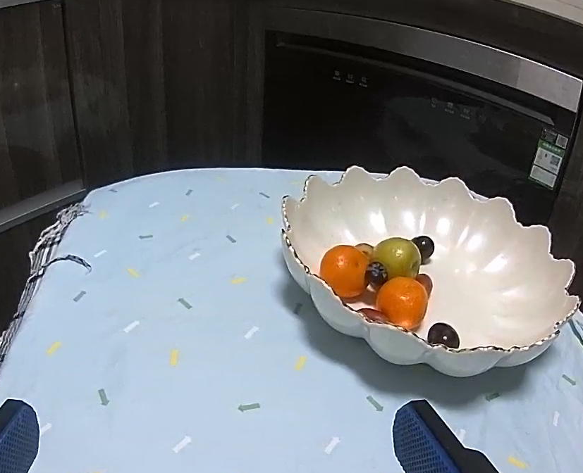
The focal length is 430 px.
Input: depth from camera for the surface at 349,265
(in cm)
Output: about 36.2 centimetres
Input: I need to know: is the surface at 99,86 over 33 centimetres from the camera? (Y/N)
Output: Y
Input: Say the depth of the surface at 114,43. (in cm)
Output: about 59.3 centimetres
